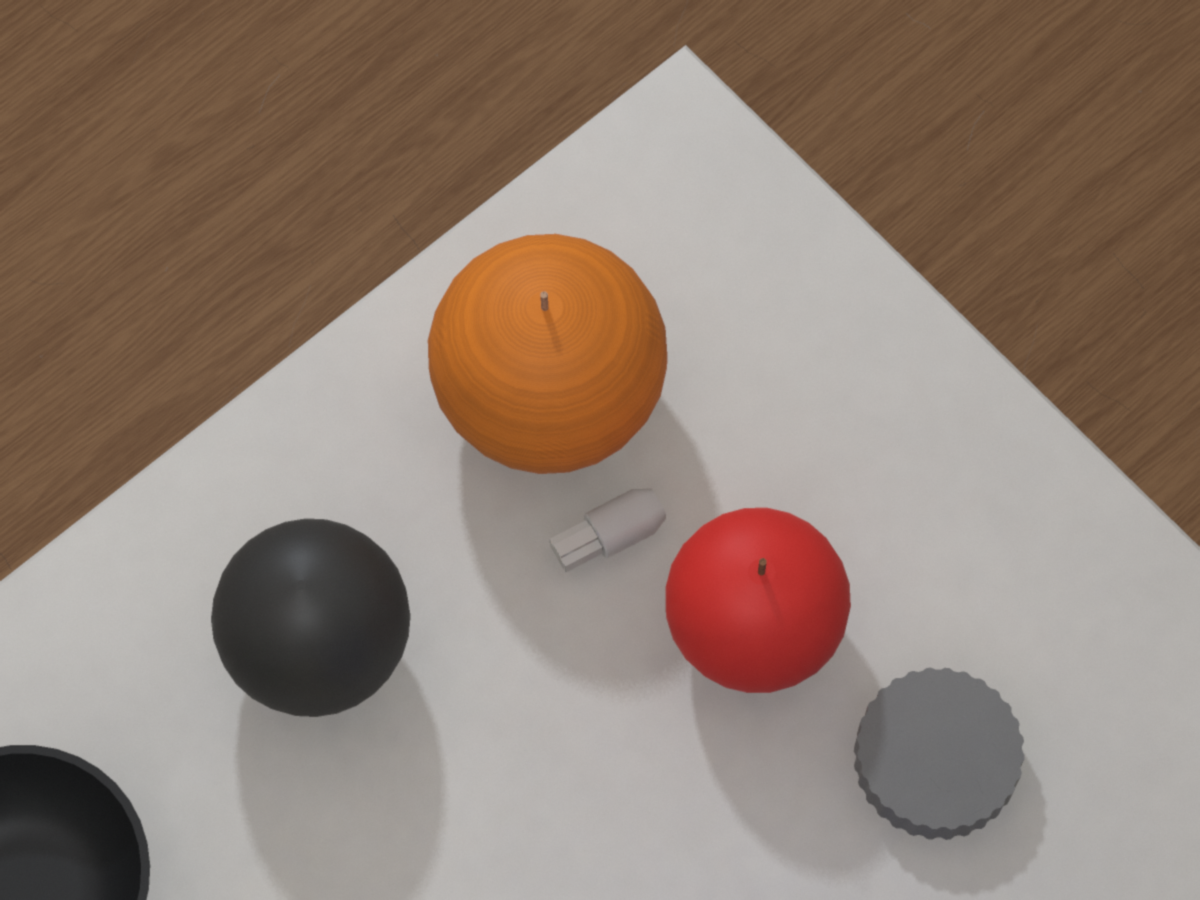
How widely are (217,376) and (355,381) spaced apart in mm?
827

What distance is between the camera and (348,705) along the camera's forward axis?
0.938 metres

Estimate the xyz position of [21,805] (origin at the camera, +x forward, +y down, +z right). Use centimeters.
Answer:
(95.1, 12.0, -19.6)

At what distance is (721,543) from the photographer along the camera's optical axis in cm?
93.5

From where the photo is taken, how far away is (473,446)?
971mm

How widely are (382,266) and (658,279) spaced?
2.768ft

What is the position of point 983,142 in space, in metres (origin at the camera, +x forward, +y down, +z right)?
(1.887, -0.206, 0.257)

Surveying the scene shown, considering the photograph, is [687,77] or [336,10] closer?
[687,77]

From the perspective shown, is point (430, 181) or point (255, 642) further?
point (430, 181)

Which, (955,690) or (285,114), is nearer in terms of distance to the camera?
(955,690)

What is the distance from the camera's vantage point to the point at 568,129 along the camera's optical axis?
189.3cm

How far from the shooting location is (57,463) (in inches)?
71.09

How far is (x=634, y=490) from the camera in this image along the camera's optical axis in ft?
3.235

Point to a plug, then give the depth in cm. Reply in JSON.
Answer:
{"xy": [610, 528], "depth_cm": 98.0}

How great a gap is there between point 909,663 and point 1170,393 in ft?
2.916

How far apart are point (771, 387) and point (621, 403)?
0.084 metres

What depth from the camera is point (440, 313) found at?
964mm

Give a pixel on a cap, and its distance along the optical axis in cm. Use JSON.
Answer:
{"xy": [938, 753], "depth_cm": 94.8}

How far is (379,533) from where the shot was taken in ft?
3.263
